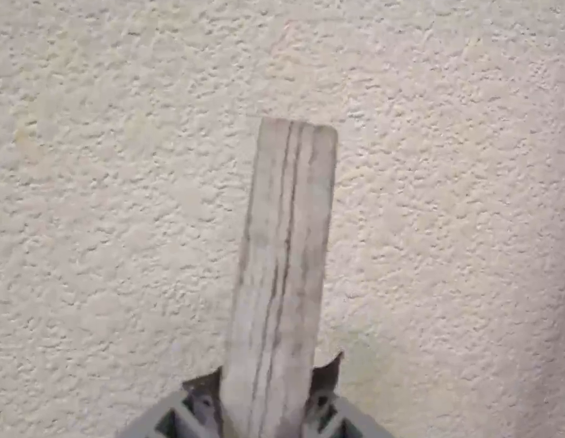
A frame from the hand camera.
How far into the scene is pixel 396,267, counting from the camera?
roughly 0.187 meters
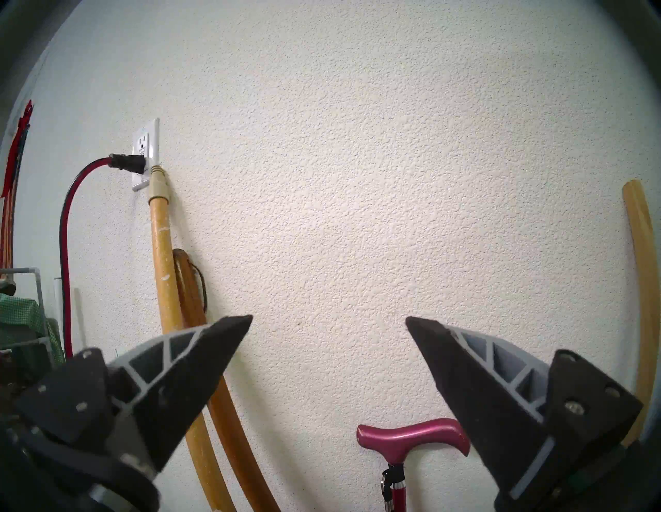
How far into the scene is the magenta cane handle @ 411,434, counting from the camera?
roughly 0.237 meters
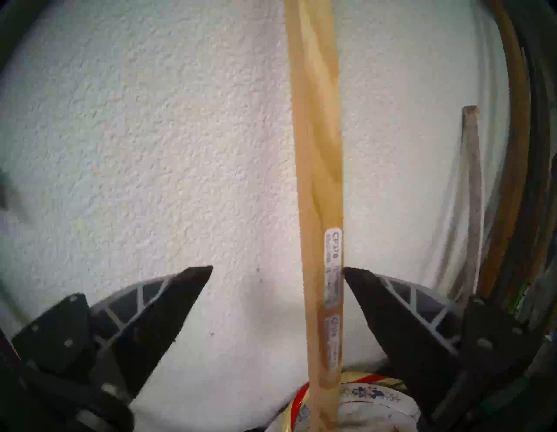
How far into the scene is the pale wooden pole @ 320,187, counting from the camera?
roughly 0.106 meters
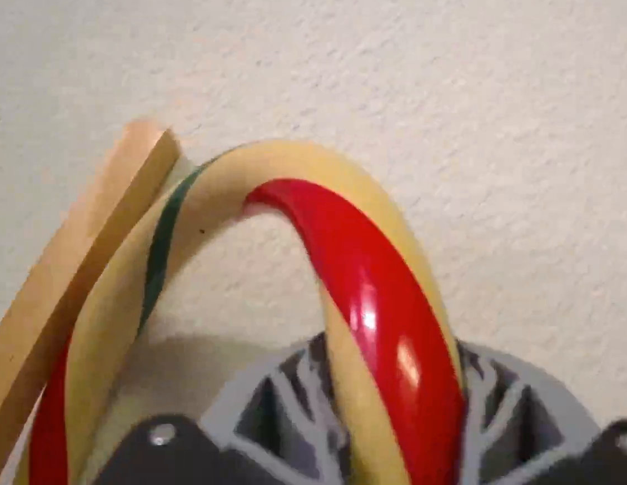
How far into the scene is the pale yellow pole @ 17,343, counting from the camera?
roughly 0.204 meters
